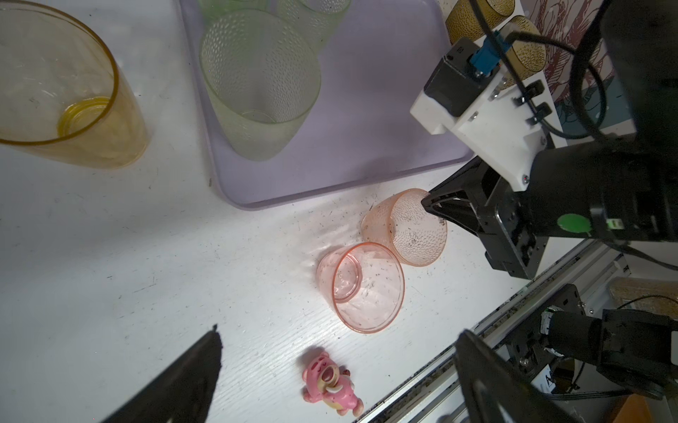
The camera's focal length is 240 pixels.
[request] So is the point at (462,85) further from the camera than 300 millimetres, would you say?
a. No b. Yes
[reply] a.
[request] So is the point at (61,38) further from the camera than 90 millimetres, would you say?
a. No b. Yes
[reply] b.
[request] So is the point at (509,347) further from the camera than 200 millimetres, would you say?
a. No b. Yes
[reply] b.
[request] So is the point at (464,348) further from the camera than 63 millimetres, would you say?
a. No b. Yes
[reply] b.
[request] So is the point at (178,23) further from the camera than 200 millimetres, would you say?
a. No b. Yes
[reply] b.
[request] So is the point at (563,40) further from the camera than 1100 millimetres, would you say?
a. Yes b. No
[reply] b.
